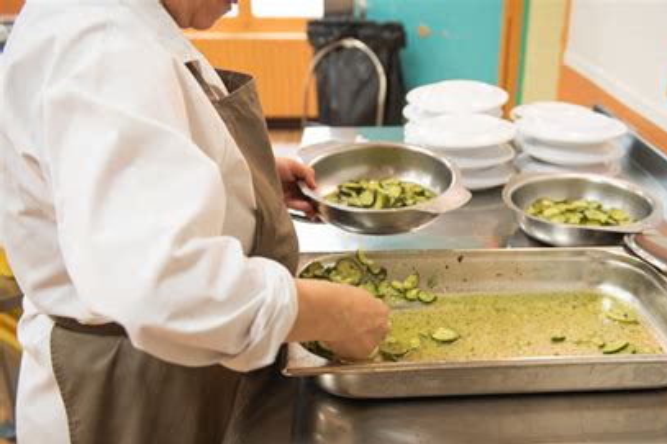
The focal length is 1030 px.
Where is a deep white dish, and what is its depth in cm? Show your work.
Pixel: (459, 131)
Opposite edges: (405, 133), (513, 130)
Apparent size = √((513 - 405)² + (133 - 130)²) = 108 px
Real size ≈ 18.8 cm
Depth = focal length × real size / apparent size = 1030 × 18.8 / 108 = 179.3 cm
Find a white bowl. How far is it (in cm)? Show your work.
Pixel: (566, 123)
Opposite edges: (510, 117), (626, 131)
Apparent size = √((626 - 510)² + (131 - 117)²) = 117 px
Real size ≈ 21.1 cm
Depth = focal length × real size / apparent size = 1030 × 21.1 / 117 = 185.8 cm
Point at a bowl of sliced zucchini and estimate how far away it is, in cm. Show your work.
Pixel: (384, 187)
Opposite edges: (300, 185), (471, 194)
Apparent size = √((471 - 300)² + (194 - 185)²) = 171 px
Real size ≈ 26.9 cm
Depth = focal length × real size / apparent size = 1030 × 26.9 / 171 = 162.0 cm
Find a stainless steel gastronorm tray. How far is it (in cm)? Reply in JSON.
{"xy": [536, 372], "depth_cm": 120.3}
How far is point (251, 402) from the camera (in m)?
1.238
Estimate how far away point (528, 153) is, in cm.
185.5
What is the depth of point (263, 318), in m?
1.053
